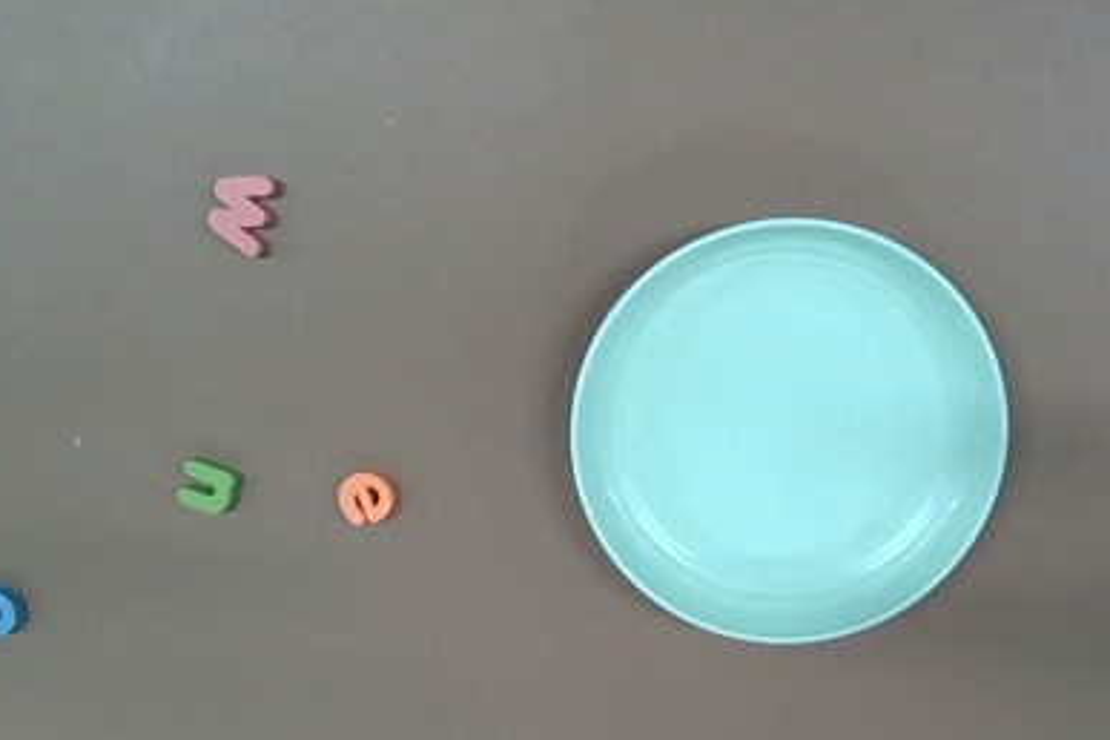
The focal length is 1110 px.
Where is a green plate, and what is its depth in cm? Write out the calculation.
Location: (790, 428)
Edge pixels: (572, 431), (1008, 431)
Size in the image = 1008 − 572 = 436 px
Actual size ≈ 19.9 cm
Depth = focal length × actual size / size in the image = 1110 × 19.9 / 436 = 50.7 cm
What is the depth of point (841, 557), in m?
0.541
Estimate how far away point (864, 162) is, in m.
0.496
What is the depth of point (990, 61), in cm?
48.5
